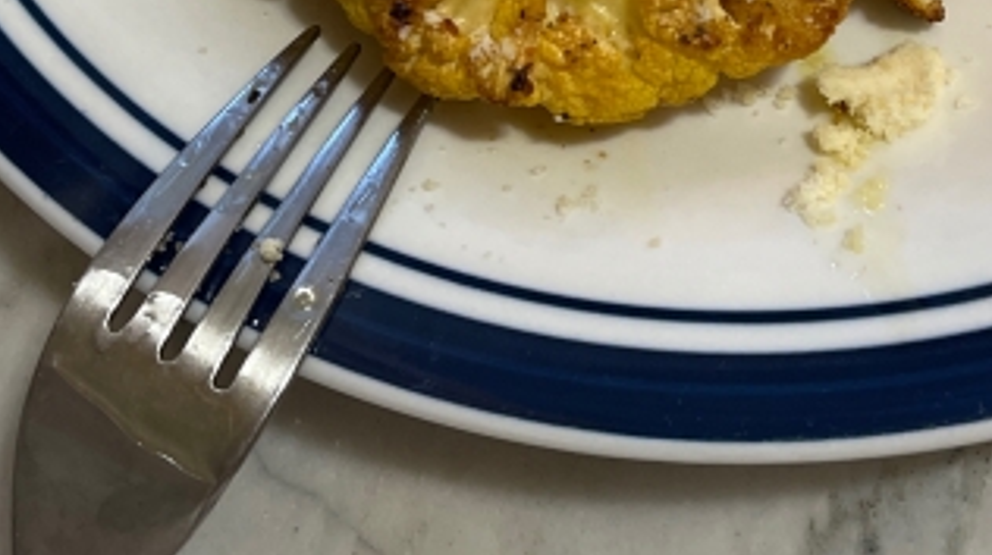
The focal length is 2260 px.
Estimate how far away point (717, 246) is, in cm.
29.8
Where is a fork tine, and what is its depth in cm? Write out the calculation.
Location: (328, 268)
Opposite edges: (252, 396), (428, 98)
Size in pixels = √((428 − 252)² + (396 − 98)²) = 346 px
Real size ≈ 4.4 cm
Distance from the camera = focal length × real size ÷ size in pixels = 2260 × 4.4 ÷ 346 = 28.7 cm
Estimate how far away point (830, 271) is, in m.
0.293
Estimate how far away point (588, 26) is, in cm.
30.1
